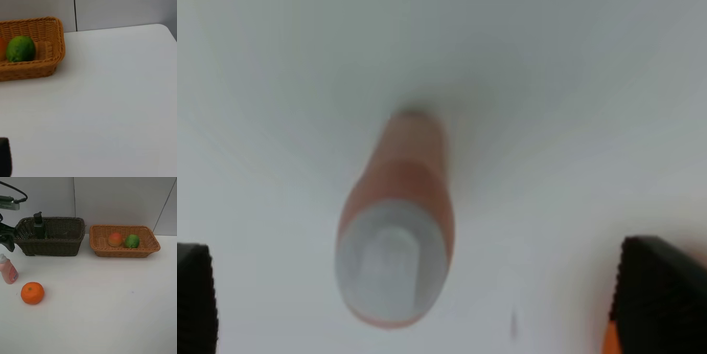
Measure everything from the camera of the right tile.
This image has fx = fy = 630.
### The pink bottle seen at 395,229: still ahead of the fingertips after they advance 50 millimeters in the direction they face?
No.

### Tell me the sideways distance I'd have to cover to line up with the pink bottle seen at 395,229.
Roughly 3 millimeters left.

